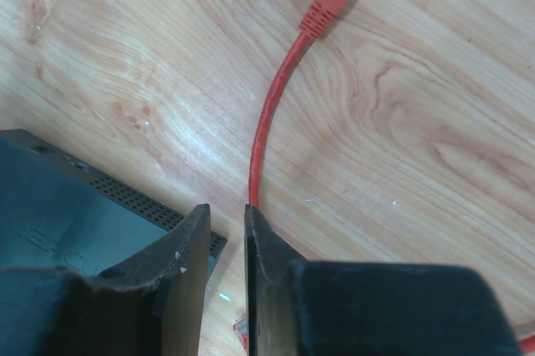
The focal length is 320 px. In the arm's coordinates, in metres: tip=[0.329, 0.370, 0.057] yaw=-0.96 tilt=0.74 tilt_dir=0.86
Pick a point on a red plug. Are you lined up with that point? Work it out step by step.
Red plug: at (308, 25)
Spot straight below the gripper: (241, 194)
Offset right in the image ≈ 0.035 m
Offset up in the image ≈ 0.089 m
Image right, in the arm's axes = (cos(yaw), sin(yaw)) = (cos(-0.96), sin(-0.96)) = (0.574, -0.819)
Image up, in the arm's axes = (-sin(yaw), cos(yaw)) = (0.819, 0.574)
Move = offset right × image right + offset up × image up = 0.035 × (0.574, -0.819) + 0.089 × (0.819, 0.574) = (0.093, 0.022) m
Goal = tip + move = (0.329, 0.370) + (0.093, 0.022) = (0.422, 0.392) m
Length of the move = √(0.093² + 0.022²) = 0.096 m
Lined up (within 0.02 m)? 0.096 ≥ 0.02, so no
